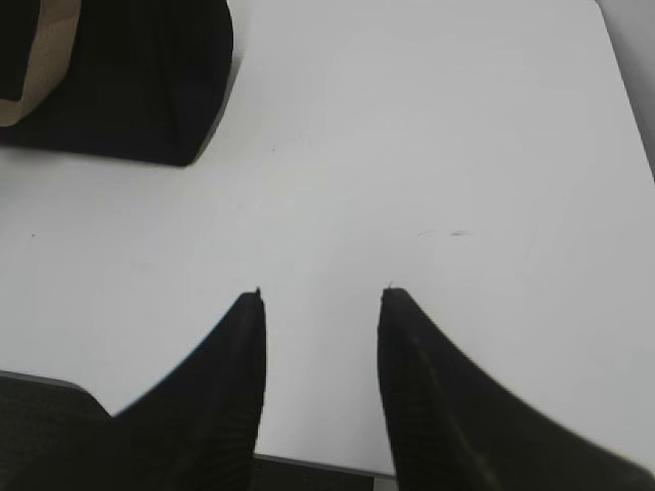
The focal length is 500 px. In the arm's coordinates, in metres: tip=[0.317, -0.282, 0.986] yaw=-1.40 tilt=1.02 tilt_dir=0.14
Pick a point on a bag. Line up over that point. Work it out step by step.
Bag: at (139, 96)
Going straight down, the gripper lands at: (304, 467)
Gap right in the picture ≈ -0.119 m
Gap up in the picture ≈ 0.233 m
Picture right, in the arm's axes = (cos(yaw), sin(yaw)) = (cos(-1.40), sin(-1.40)) = (0.170, -0.985)
Picture up, in the arm's axes = (-sin(yaw), cos(yaw)) = (0.985, 0.170)
Move = gap right × picture right + gap up × picture up = -0.119 × (0.170, -0.985) + 0.233 × (0.985, 0.170) = (0.209, 0.157) m
Target = tip + move = (0.317, -0.282) + (0.209, 0.157) = (0.526, -0.125) m
Length of the move = √(0.209² + 0.157²) = 0.261 m
Lined up before the move (within 0.02 m)? 0.261 ≥ 0.02, so no
